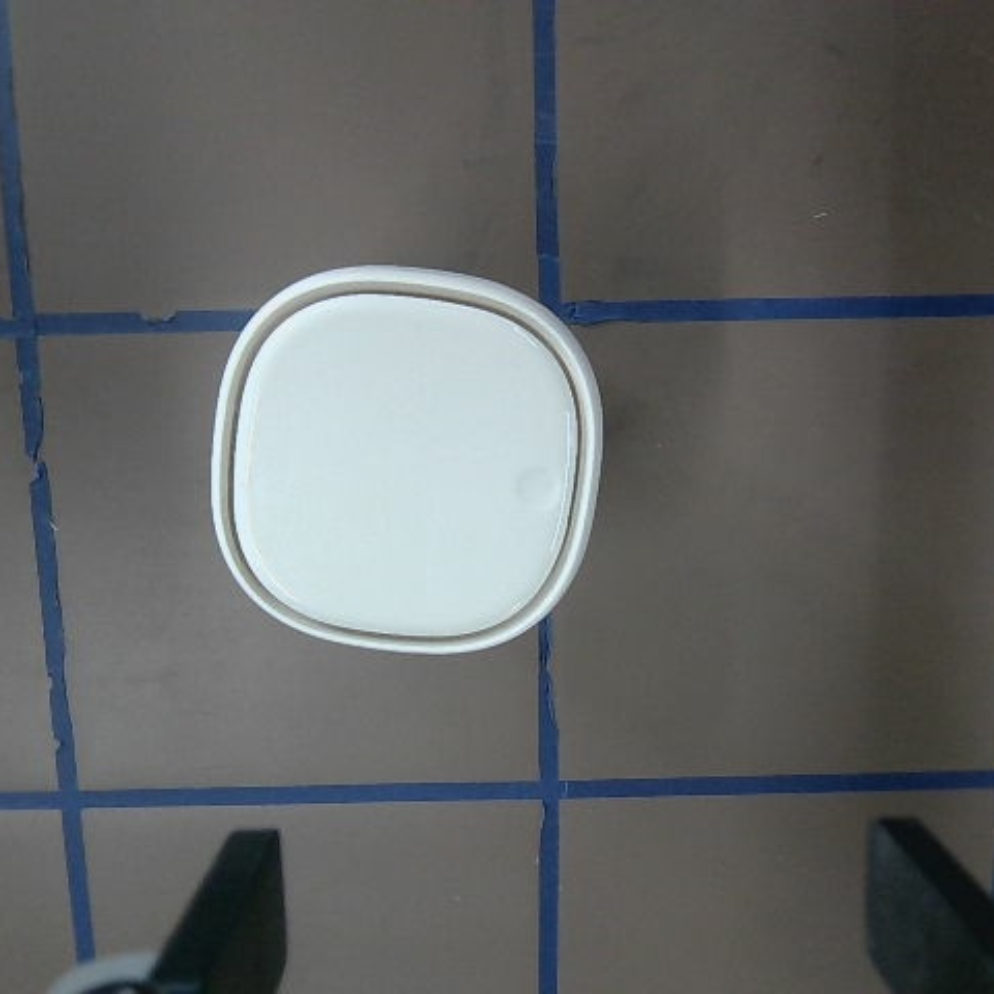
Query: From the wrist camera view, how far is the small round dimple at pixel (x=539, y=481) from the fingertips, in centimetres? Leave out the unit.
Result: 17.1
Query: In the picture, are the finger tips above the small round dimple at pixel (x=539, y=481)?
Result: no
